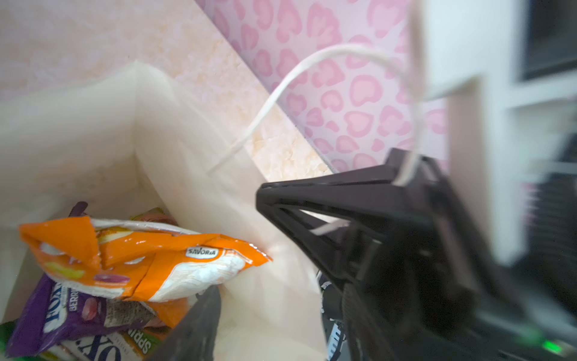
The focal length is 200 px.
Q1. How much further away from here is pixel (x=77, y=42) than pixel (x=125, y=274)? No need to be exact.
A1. Approximately 6 in.

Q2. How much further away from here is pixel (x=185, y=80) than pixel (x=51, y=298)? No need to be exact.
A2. Approximately 9 in.

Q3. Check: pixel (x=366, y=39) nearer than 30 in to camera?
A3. Yes.

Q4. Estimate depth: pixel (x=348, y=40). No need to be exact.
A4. It's 16 in away.

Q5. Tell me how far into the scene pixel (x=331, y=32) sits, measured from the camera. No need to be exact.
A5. About 16 in from the camera.

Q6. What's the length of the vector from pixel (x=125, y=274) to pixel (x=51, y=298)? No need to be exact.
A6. Roughly 3 in in a straight line.

